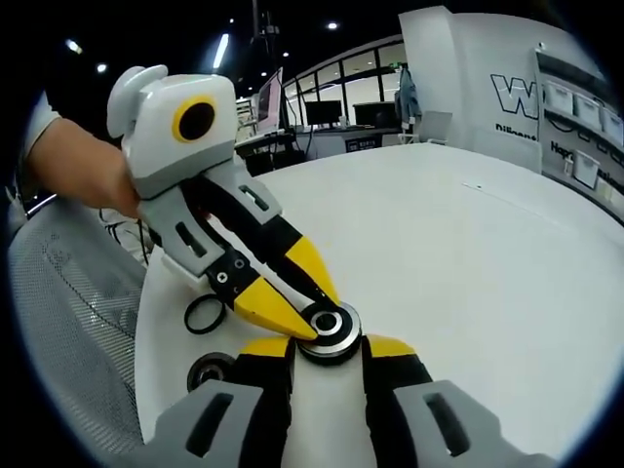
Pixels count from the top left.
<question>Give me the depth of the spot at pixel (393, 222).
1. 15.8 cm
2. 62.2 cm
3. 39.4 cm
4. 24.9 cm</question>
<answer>4</answer>
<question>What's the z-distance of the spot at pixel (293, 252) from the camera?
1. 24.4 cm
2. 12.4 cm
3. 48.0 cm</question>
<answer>2</answer>
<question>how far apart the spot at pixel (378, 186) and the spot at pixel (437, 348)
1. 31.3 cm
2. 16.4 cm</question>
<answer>1</answer>
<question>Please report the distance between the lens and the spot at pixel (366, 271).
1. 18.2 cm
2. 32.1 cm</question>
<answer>1</answer>
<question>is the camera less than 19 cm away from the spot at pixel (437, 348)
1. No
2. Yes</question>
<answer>2</answer>
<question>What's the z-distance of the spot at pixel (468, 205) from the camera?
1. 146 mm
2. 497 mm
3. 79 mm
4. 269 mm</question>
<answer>4</answer>
